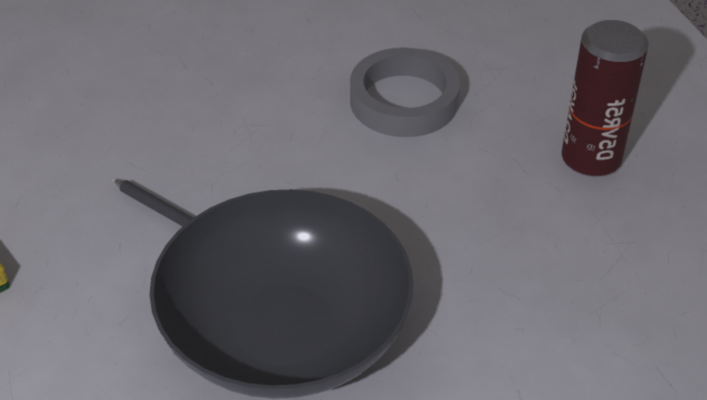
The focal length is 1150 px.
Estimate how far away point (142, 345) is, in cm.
86.4
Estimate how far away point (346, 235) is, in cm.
90.5
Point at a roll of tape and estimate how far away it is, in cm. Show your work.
Pixel: (404, 117)
Edge pixels: (350, 92), (458, 92)
Size in pixels = 458 - 350 = 108 px
True size: about 9.8 cm
Distance from the camera = focal length * true size / size in pixels = 1150 * 9.8 / 108 = 104.4 cm
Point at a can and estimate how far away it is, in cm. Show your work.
Pixel: (604, 97)
Edge pixels: (585, 175), (619, 21)
Size in pixels = sqrt((619 - 585)^2 + (175 - 21)^2) = 158 px
True size: about 13.8 cm
Distance from the camera = focal length * true size / size in pixels = 1150 * 13.8 / 158 = 100.4 cm
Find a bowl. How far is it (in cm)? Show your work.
Pixel: (282, 292)
Edge pixels: (150, 299), (413, 288)
Size in pixels = sqrt((413 - 150)^2 + (299 - 288)^2) = 263 px
True size: about 19.0 cm
Distance from the camera = focal length * true size / size in pixels = 1150 * 19.0 / 263 = 83.1 cm
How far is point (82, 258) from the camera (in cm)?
92.7
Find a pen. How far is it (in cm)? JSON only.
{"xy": [152, 202], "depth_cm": 95.8}
